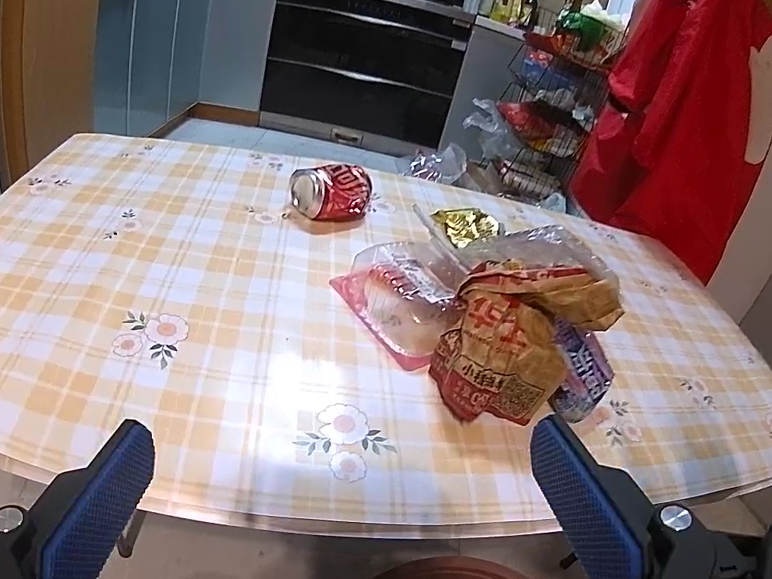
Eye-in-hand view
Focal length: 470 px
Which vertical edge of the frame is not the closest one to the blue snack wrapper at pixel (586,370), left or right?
left
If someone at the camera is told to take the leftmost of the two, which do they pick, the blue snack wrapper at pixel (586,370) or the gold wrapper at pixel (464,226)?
the gold wrapper
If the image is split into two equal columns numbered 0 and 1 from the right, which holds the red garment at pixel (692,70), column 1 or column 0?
column 0
